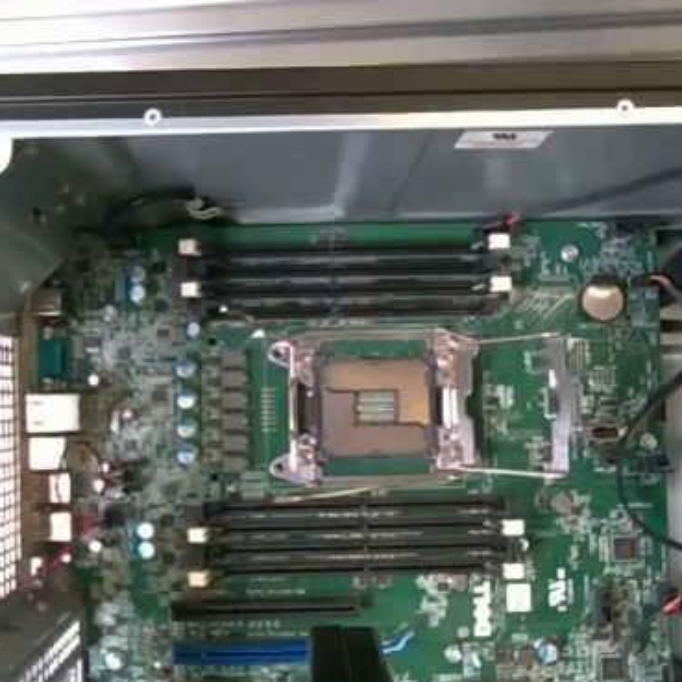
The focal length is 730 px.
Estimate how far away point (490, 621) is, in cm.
35.8
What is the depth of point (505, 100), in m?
0.212
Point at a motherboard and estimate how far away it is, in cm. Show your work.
Position in the image: (300, 426)
Edges: (36, 488), (615, 482)
Apparent size = sqrt((615 - 36)^2 + (488 - 482)^2) = 579 px
Actual size: about 28.2 cm
Distance from the camera = focal length * actual size / apparent size = 730 * 28.2 / 579 = 35.6 cm
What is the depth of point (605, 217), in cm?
36.4
